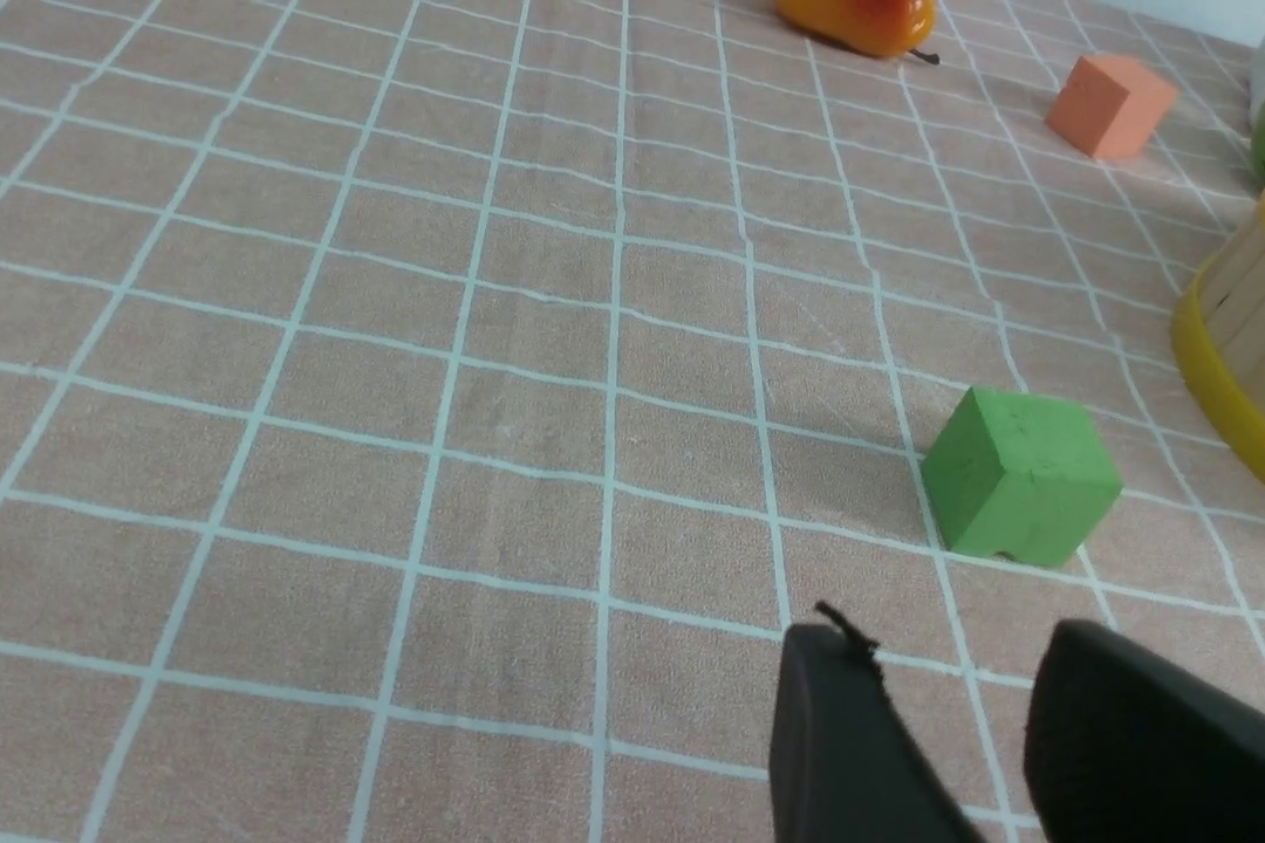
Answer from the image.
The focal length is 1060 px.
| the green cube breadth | 0.051 m. |
